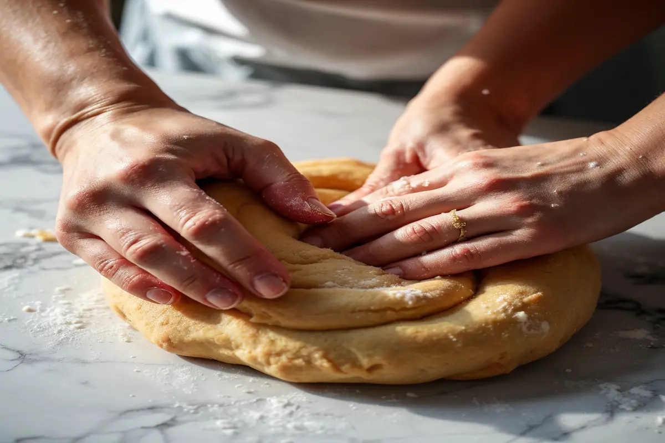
**Question:** Next: overall length of the folded dough at (372,308). [millimetres] Leave out the unit.
**Answer:** 260

**Question:** Please report the distance between the lens and the folded dough at (372,308). [millimetres] Leave out the unit.
**Answer:** 531

